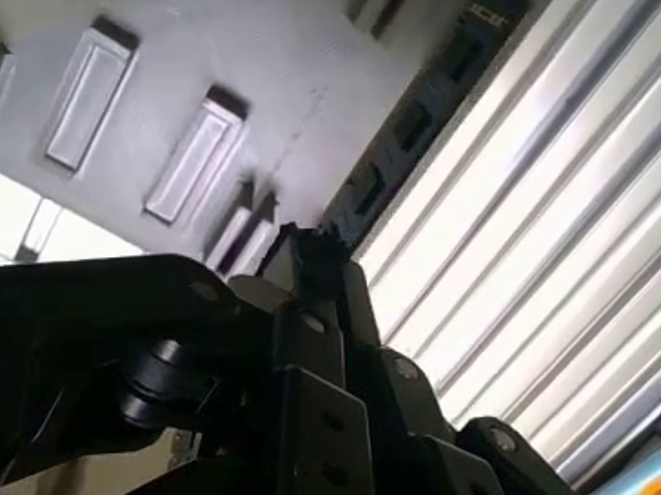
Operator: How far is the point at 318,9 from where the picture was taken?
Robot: 26.7 centimetres
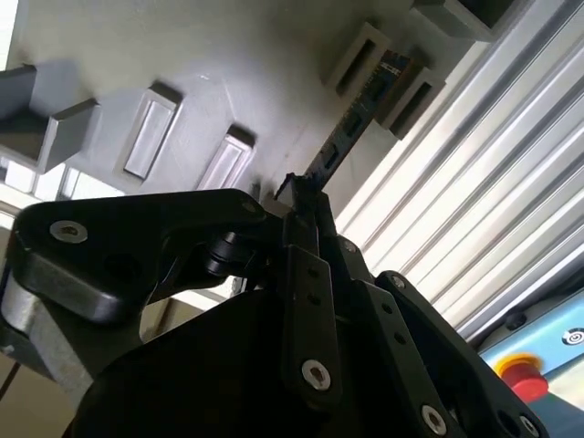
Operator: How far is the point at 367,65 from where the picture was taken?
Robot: 17.6 centimetres
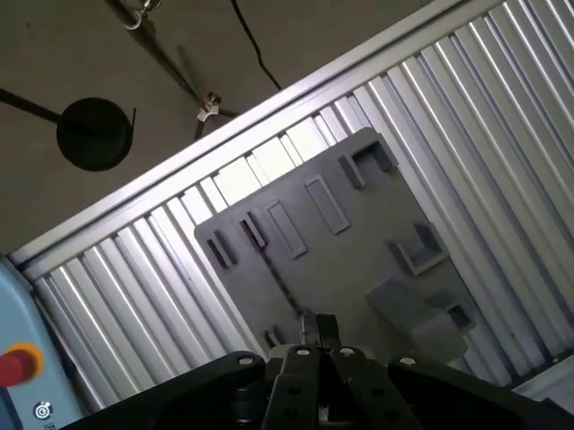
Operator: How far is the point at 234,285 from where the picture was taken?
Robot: 34.9 centimetres
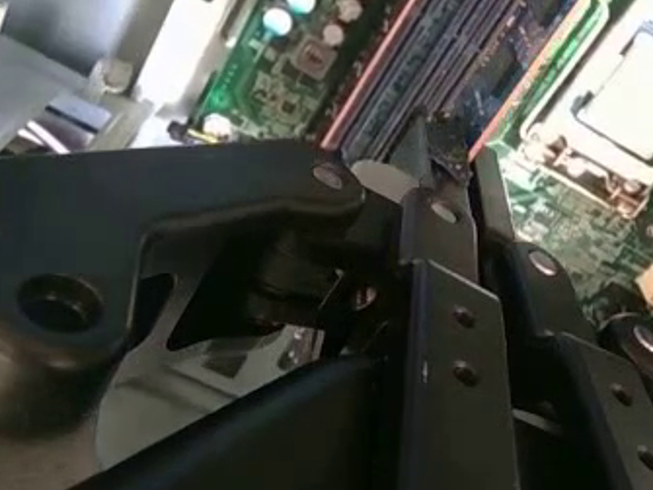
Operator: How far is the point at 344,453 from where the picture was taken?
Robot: 7.6 centimetres
